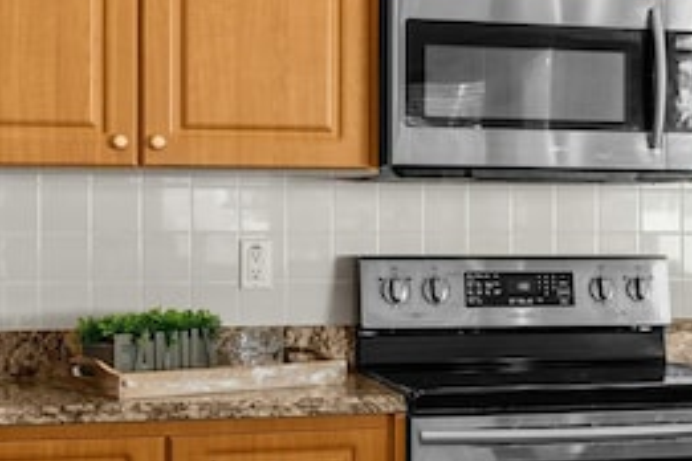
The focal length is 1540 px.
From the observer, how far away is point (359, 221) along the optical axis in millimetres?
3515

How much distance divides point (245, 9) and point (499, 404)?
95 cm

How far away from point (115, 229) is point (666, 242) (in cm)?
128

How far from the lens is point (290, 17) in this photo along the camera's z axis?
10.3ft

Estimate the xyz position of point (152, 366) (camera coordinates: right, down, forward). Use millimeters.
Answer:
(-368, 263, 2998)

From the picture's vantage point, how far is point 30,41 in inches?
121

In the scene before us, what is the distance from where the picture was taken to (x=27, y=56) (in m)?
3.07

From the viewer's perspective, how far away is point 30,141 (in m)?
3.07

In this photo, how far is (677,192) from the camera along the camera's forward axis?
3.65m

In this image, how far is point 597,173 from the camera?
3259mm

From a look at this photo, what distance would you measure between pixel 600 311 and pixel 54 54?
1.34 meters

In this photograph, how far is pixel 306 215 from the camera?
11.5ft

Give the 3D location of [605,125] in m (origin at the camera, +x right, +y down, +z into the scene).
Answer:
(0.55, -0.22, 3.23)

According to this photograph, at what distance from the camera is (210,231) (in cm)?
347

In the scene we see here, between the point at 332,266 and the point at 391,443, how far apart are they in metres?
0.73

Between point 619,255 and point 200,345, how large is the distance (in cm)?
108

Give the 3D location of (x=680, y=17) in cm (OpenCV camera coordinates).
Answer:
(71, -45, 324)

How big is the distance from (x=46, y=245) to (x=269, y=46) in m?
0.69
